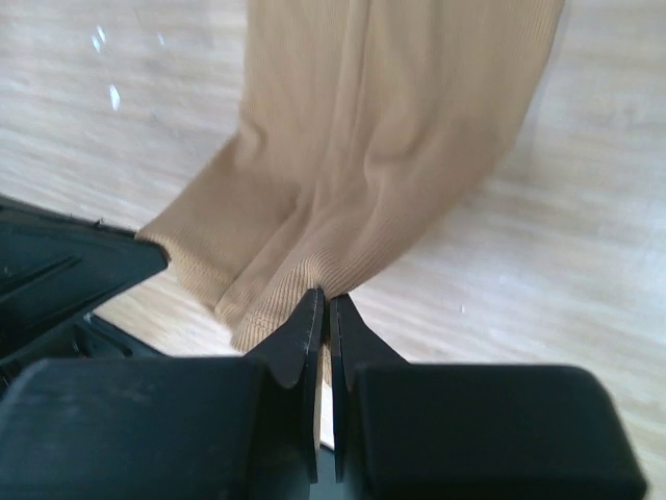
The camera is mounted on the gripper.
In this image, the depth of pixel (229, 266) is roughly 22.1 centimeters.
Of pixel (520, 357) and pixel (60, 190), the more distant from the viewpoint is pixel (60, 190).
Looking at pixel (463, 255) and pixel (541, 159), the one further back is pixel (463, 255).
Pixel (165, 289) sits 35.1 centimeters from the camera.
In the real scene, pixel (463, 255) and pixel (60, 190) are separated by 38.3 centimeters, point to point.
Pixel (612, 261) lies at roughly 17.9 centimeters from the camera.
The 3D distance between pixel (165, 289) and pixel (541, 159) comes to 30.2 centimeters.
